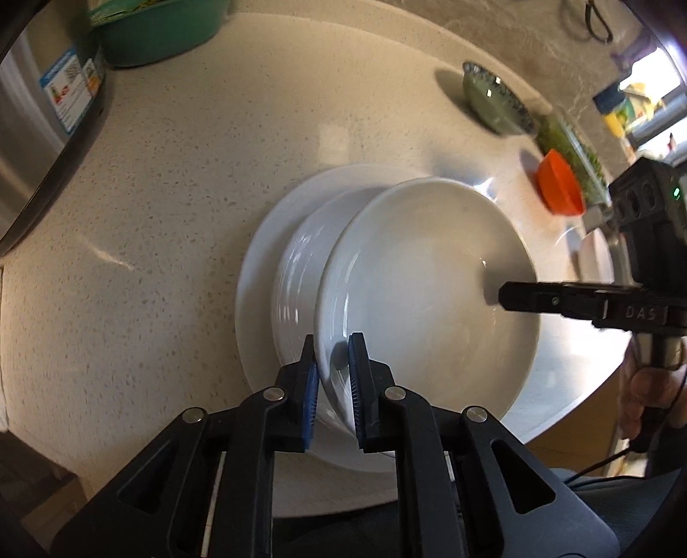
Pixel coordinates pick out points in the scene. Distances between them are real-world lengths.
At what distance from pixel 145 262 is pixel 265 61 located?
244 mm

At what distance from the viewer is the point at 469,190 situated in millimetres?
144

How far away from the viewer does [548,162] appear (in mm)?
305

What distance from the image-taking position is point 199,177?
17.0 cm

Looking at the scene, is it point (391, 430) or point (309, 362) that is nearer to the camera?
point (391, 430)

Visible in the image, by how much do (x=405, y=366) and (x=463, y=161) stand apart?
0.241 meters

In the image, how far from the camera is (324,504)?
0.148 metres

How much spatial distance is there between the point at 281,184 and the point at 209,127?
0.088 meters

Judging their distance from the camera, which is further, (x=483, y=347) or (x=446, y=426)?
(x=483, y=347)

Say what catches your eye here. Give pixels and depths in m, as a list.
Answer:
- wide white plate [258, 275]: 0.170 m
- deep white dish [430, 292]: 0.160 m
- orange bowl [558, 189]: 0.294 m

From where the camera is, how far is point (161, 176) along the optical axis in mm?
160

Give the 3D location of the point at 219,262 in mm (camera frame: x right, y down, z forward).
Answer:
(-78, -15, 164)

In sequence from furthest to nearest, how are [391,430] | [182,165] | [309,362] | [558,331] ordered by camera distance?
[558,331]
[182,165]
[309,362]
[391,430]

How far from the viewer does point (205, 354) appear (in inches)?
5.92

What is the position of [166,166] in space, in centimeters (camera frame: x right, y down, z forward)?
(-13.3, -9.1, 16.3)

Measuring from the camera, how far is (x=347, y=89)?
23.1 centimetres

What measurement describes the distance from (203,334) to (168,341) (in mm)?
25

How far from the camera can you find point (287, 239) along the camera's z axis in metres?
0.180
